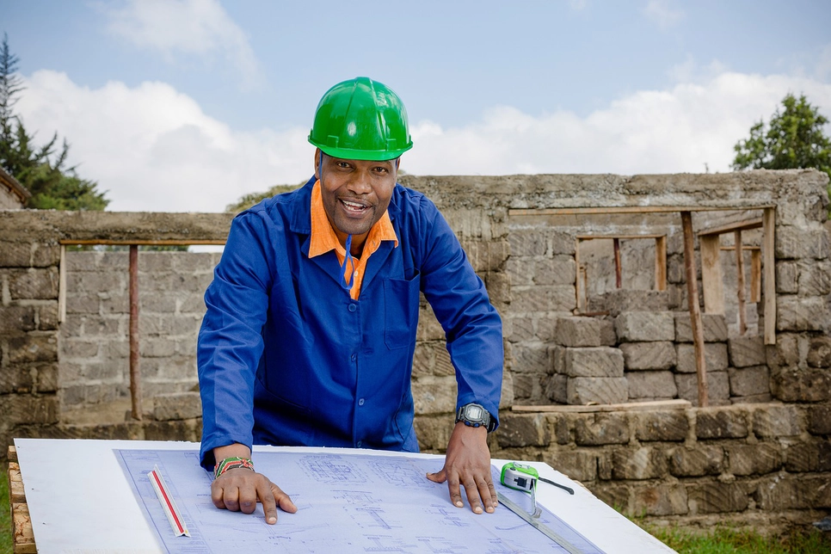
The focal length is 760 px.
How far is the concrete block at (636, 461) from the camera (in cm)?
489.5
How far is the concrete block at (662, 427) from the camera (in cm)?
491.0
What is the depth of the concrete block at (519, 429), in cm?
480.1
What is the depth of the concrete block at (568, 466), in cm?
484.8
